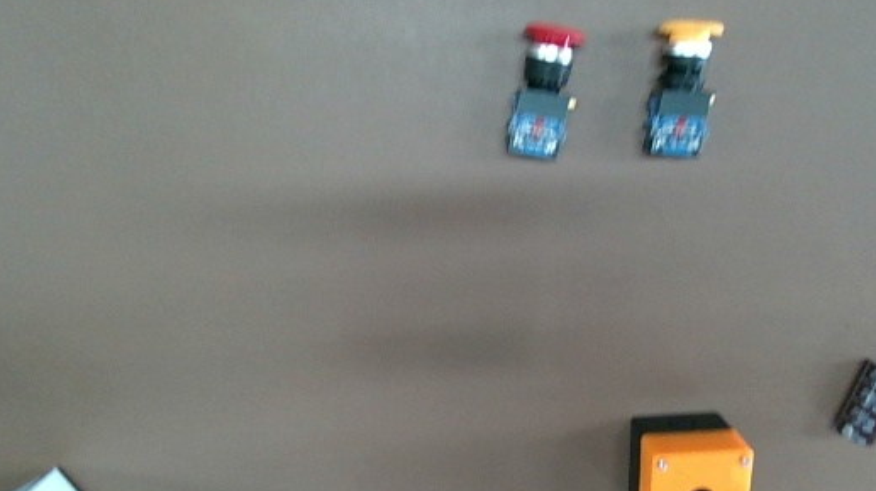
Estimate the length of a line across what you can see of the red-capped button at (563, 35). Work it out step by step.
Actual size ≈ 3.7 cm
Endpoints: (525, 30), (586, 39)
Size in the image = √((586 − 525)² + (39 − 30)²) = 62 px
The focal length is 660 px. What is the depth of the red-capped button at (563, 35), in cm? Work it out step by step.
Distance from the camera = focal length × actual size ÷ size in the image = 660 × 3.7 ÷ 62 = 39.4 cm
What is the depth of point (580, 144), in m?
0.446
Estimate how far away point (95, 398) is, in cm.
49.8
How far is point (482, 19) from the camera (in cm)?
41.8
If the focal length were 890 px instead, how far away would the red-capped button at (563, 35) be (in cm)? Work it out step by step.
Distance from the camera = focal length × actual size ÷ size in the image = 890 × 3.7 ÷ 62 = 53.1 cm
